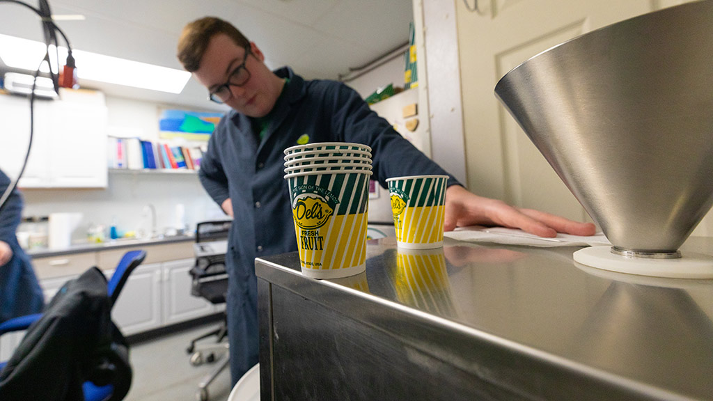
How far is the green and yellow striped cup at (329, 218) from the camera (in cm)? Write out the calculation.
Edge pixels: (328, 171), (327, 279)
Real size: about 11.8 cm
Size in pixels = sqrt((328 - 327)^2 + (279 - 171)^2) = 108 px
Focal length: about 300 px
Depth = focal length * real size / size in pixels = 300 * 11.8 / 108 = 32.8 cm
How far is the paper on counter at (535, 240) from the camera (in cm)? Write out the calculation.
Edge pixels: (444, 234), (609, 241)
Real size: about 26.9 cm
Size in pixels = sqrt((609 - 444)^2 + (241 - 234)^2) = 165 px
Depth = focal length * real size / size in pixels = 300 * 26.9 / 165 = 48.9 cm
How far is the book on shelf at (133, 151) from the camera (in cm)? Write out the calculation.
Edge pixels: (131, 138), (136, 169)
Real size: about 32.5 cm
Size in pixels = sqrt((136 - 131)^2 + (169 - 138)^2) = 31 px
Depth = focal length * real size / size in pixels = 300 * 32.5 / 31 = 314.5 cm
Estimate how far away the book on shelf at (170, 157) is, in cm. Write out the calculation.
Edge pixels: (163, 144), (174, 168)
Real size: about 29.5 cm
Size in pixels = sqrt((174 - 163)^2 + (168 - 144)^2) = 26 px
Depth = focal length * real size / size in pixels = 300 * 29.5 / 26 = 340.4 cm
